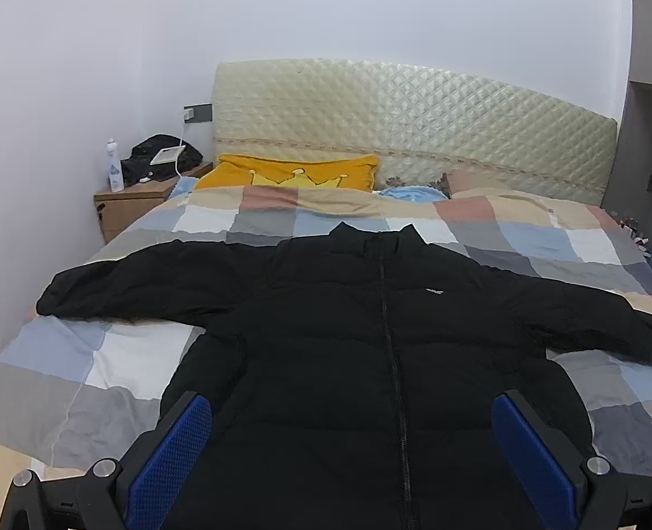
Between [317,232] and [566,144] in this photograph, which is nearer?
[317,232]

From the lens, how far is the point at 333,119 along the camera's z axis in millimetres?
1264

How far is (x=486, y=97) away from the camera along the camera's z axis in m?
1.12

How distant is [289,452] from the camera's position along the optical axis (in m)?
0.32

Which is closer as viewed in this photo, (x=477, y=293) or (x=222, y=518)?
(x=222, y=518)

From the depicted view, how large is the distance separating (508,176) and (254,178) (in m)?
0.99

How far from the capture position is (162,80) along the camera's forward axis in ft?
4.47

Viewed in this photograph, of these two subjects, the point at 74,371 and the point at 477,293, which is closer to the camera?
the point at 74,371

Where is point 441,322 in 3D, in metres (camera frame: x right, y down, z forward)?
(0.192, 0.094, 0.536)

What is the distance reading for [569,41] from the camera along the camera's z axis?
96.5cm

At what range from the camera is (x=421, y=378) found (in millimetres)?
415

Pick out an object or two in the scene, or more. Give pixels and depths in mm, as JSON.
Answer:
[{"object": "black puffer jacket", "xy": [358, 379], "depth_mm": 417}]

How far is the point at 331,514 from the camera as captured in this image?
25.6 centimetres

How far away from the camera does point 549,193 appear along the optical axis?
121.5 cm

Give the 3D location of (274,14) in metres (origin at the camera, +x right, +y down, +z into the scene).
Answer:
(-0.239, -1.078, 1.159)

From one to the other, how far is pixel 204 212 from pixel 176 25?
3.511ft

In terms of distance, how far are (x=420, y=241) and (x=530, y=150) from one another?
850 millimetres

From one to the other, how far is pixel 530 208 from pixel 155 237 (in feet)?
3.87
